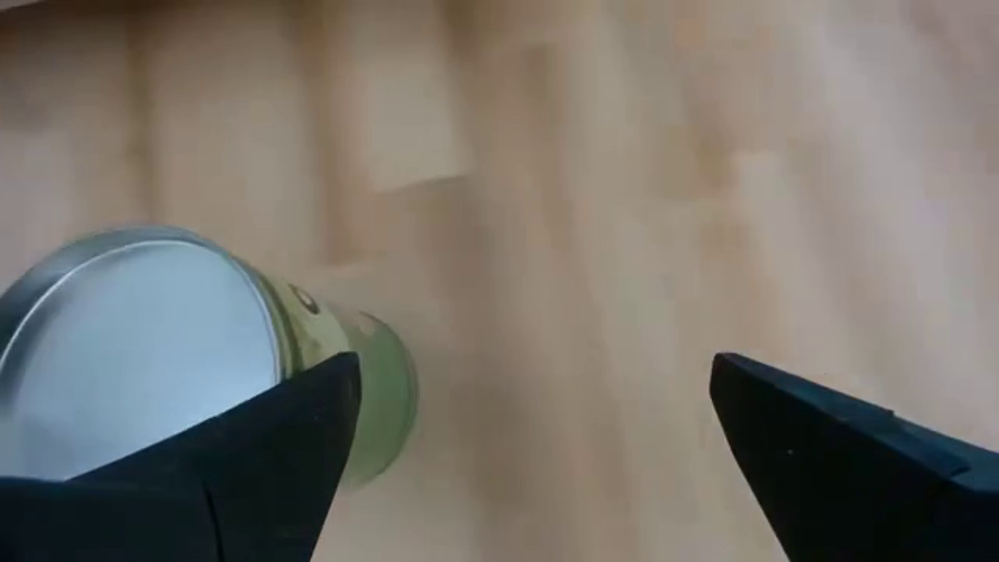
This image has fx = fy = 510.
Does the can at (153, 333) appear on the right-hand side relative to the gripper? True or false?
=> false
